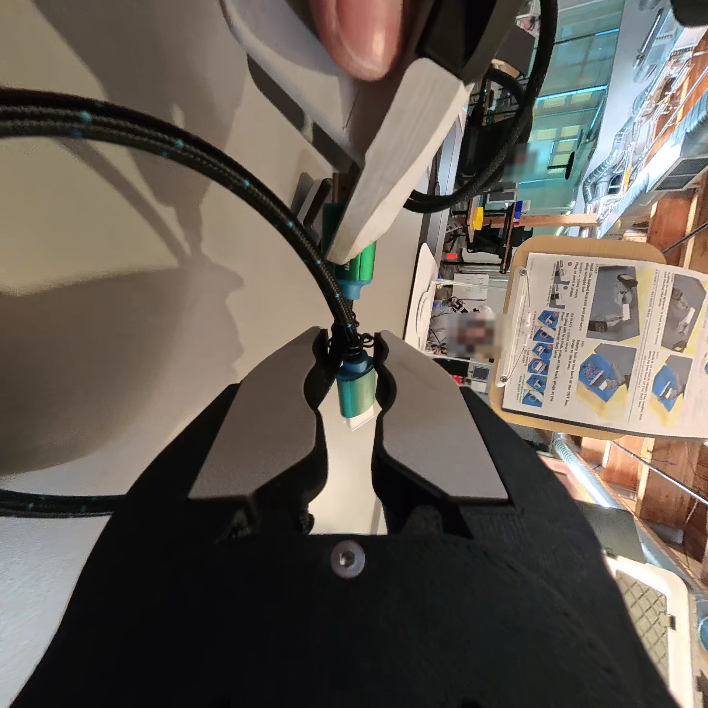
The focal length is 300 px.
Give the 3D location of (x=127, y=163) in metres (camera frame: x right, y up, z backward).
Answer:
(-0.088, 0.074, -0.115)

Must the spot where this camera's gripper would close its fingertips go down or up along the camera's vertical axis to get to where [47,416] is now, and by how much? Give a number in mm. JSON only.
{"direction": "down", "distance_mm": 30}

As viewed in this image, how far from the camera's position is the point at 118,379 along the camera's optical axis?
0.406 feet

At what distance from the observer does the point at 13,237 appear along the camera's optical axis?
0.092 m

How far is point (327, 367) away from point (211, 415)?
0.049 m

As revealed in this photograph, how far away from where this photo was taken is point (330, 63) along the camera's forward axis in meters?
0.069

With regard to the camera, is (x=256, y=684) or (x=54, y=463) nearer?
(x=256, y=684)

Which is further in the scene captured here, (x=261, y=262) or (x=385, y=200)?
(x=261, y=262)

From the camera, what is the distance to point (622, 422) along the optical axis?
50.0cm

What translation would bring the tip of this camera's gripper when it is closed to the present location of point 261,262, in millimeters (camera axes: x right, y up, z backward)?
(-57, 49, -40)

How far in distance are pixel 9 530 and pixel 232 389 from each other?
0.094 metres

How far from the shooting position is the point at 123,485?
13.2 cm

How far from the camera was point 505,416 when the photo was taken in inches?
21.08

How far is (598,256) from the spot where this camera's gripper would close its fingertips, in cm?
57.9

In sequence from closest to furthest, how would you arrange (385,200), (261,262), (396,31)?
(396,31) < (385,200) < (261,262)

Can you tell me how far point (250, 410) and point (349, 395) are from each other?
51 millimetres

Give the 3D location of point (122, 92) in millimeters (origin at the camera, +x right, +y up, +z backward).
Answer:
(-85, 97, -110)

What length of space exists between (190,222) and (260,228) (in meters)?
0.046

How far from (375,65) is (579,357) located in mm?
588

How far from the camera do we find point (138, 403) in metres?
0.133

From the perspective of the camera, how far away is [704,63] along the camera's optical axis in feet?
12.917

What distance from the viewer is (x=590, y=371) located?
50.5cm

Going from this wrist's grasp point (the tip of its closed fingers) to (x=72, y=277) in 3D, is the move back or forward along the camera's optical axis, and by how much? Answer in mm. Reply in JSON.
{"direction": "back", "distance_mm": 39}

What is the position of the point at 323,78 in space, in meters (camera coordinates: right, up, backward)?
(-0.007, 0.065, -0.071)

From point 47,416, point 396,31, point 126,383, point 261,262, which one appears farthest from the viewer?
point 261,262

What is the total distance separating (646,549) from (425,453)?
3.886 m

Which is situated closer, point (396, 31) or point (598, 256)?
point (396, 31)
